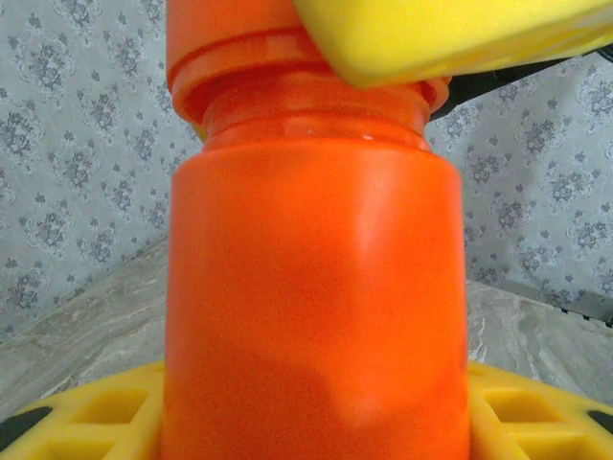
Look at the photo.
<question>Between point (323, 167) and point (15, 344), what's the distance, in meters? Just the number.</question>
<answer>0.566</answer>
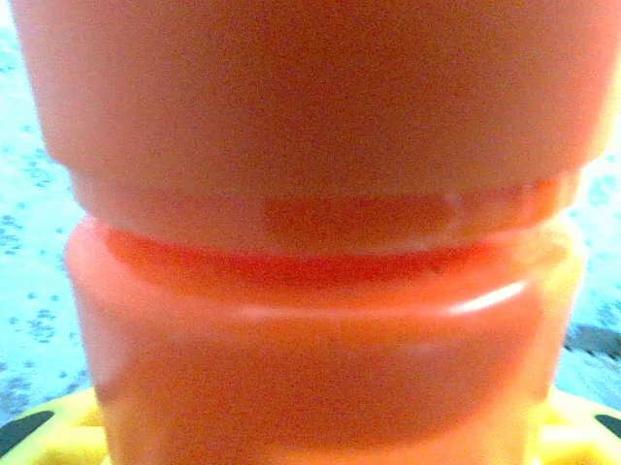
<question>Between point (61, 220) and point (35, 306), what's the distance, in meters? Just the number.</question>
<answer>0.114</answer>
